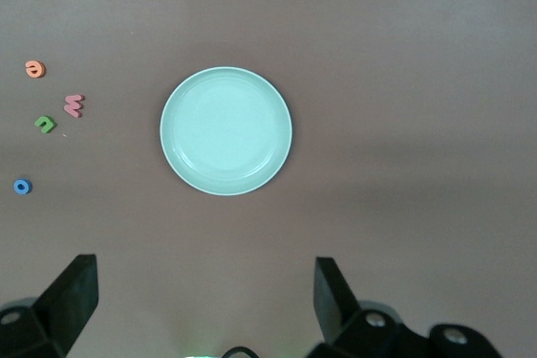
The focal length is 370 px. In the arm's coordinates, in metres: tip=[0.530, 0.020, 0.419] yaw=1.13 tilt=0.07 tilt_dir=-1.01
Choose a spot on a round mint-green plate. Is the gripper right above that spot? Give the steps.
Round mint-green plate: pixel (225, 131)
Spot straight below the gripper: (234, 121)
Offset right in the picture ≈ -0.013 m
Offset up in the picture ≈ -0.016 m
Picture right, in the arm's axes = (cos(yaw), sin(yaw)) = (cos(1.13), sin(1.13)) = (0.427, 0.904)
Picture up, in the arm's axes = (-sin(yaw), cos(yaw)) = (-0.904, 0.427)
Move = offset right × picture right + offset up × picture up = -0.013 × (0.427, 0.904) + (-0.016) × (-0.904, 0.427) = (0.009, -0.019) m
Goal = tip + move = (0.530, 0.020) + (0.009, -0.019) = (0.539, 0.001) m
Distance to move = √(0.009² + (-0.019)²) = 0.021 m
Lined up (within 0.02 m)? 0.021 ≥ 0.02, so no
